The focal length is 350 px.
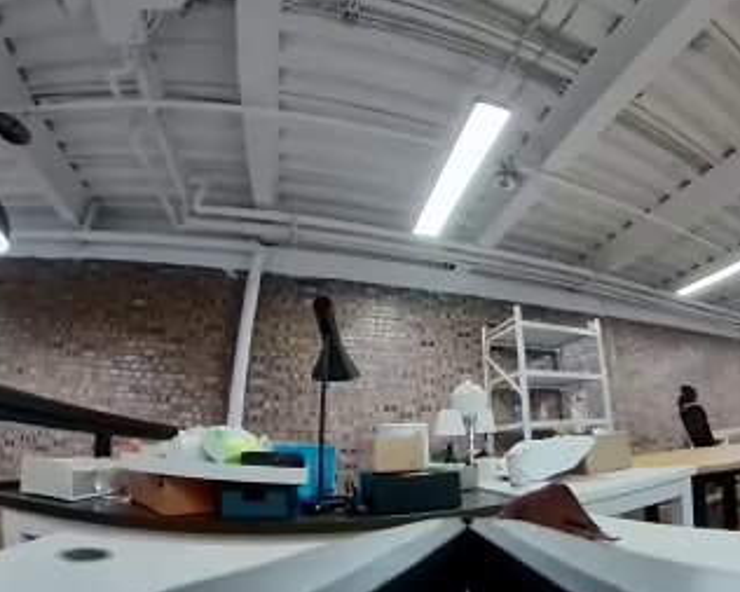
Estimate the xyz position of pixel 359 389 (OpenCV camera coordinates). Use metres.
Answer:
(-0.102, 0.767, 2.893)

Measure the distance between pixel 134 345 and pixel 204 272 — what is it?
83.9 cm

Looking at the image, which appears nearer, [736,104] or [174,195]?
[736,104]

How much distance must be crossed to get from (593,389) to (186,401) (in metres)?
3.54

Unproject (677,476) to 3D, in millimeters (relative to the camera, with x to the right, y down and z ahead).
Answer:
(850, 499, 675)

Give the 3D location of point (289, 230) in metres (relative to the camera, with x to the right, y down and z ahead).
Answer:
(-0.659, -0.534, 2.963)

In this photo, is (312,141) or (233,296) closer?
(312,141)

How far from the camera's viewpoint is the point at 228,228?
2.93m

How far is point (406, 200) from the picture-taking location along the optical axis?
314.1 cm

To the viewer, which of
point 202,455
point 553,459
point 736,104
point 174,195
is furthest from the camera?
point 174,195

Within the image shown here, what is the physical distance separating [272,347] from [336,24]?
7.535 ft

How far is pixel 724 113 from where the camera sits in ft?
5.41

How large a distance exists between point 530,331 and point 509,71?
6.458 ft

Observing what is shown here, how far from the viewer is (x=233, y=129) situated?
2551 millimetres

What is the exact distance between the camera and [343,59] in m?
2.03

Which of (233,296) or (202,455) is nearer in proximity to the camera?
(202,455)

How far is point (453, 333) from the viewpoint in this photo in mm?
3235

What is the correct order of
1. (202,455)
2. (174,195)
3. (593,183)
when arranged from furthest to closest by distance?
(174,195), (593,183), (202,455)

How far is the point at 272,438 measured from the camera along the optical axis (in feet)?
8.63

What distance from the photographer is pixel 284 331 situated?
301.6cm

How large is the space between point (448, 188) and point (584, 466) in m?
1.70

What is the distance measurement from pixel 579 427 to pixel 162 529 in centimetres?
278.6

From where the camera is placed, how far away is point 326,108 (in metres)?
2.36
